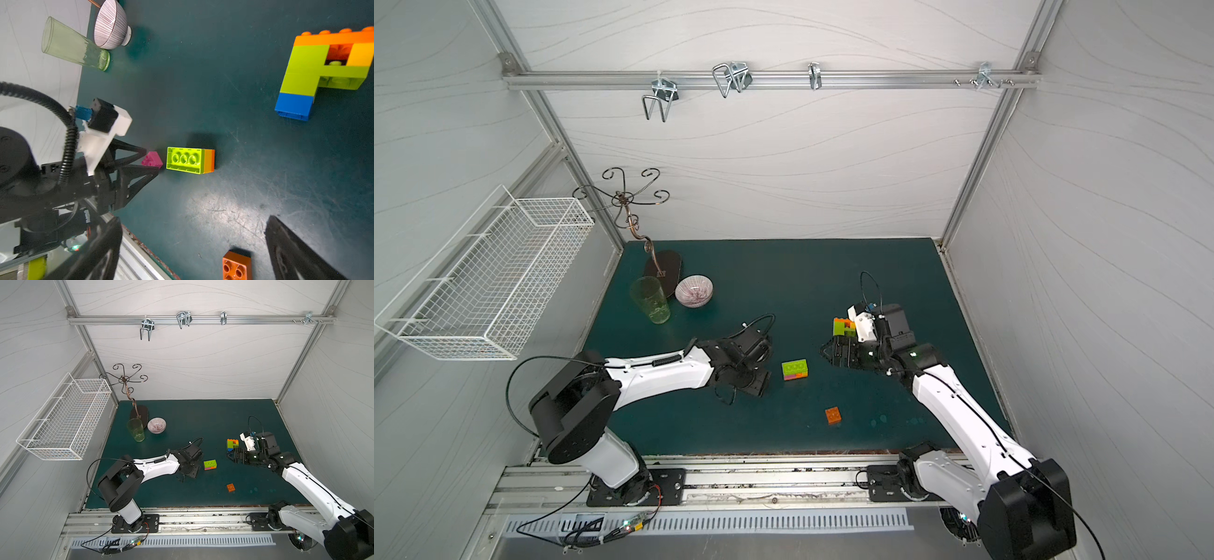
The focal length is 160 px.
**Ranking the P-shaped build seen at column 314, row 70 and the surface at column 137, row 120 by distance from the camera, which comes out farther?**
The surface at column 137, row 120

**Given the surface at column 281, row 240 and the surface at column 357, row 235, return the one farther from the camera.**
The surface at column 357, row 235

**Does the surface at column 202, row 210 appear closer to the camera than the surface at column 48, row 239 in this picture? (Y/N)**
Y

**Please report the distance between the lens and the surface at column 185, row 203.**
10.8 in

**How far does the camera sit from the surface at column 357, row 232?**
5.9 in

